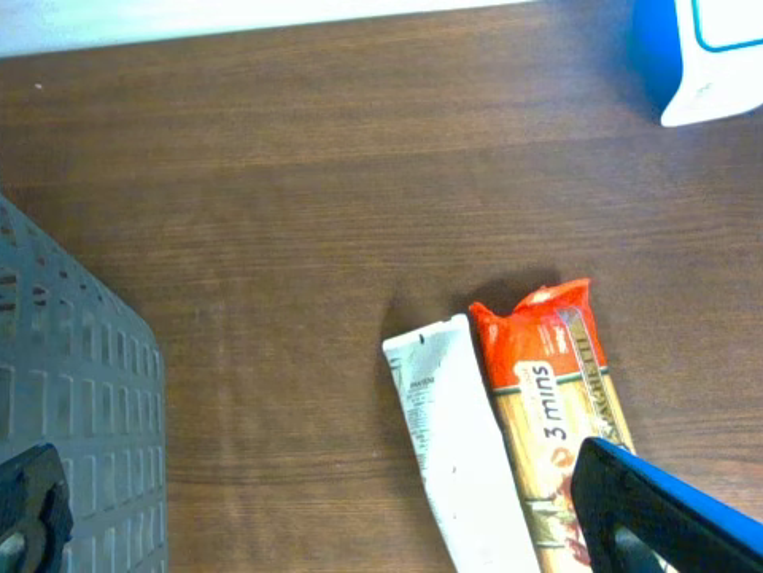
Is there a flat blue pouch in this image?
No
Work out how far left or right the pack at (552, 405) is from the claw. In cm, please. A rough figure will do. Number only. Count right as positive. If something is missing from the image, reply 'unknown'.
16
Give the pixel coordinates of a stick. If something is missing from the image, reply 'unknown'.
unknown
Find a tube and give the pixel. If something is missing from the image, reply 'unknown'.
(450, 454)
